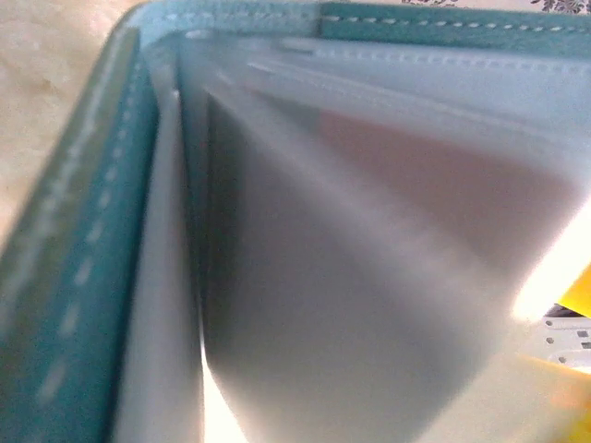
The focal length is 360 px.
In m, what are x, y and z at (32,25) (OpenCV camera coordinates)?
(-0.186, -0.144, 0.260)

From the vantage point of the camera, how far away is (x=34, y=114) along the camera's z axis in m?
0.239

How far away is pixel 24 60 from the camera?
9.70 inches

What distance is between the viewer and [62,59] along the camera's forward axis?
0.880 ft

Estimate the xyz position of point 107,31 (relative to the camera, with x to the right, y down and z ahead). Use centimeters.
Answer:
(-15.7, -16.7, 31.1)

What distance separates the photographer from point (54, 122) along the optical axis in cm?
24.8

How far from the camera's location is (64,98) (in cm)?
25.9

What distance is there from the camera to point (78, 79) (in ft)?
0.897

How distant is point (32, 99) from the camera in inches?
9.52

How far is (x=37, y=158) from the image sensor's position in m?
0.231

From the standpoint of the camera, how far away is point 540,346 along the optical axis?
33.8 cm

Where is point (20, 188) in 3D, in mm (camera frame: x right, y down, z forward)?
(-163, -22, 218)
